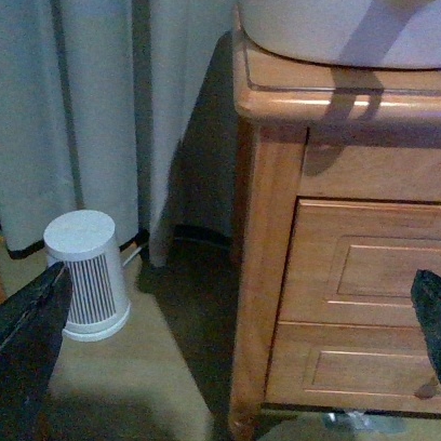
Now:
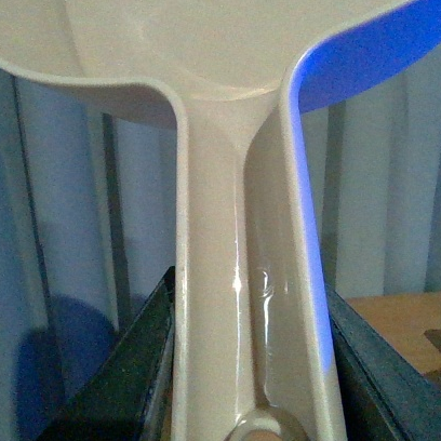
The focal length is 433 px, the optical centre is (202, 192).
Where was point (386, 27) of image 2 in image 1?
moved
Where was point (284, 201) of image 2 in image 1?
moved
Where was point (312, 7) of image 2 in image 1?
out of view
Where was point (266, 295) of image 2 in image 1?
moved
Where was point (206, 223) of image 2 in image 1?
moved
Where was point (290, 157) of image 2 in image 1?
moved
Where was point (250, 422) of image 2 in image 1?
moved
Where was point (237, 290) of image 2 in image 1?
moved
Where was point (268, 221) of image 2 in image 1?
moved
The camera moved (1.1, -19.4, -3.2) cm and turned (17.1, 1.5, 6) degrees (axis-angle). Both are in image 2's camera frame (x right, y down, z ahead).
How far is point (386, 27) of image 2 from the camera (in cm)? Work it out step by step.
Same point in image 1: it moved, so can't triangulate
Estimated depth ≈ 9.6 cm
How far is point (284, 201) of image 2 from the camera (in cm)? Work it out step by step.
Same point in image 1: it moved, so can't triangulate
Estimated depth ≈ 8.5 cm
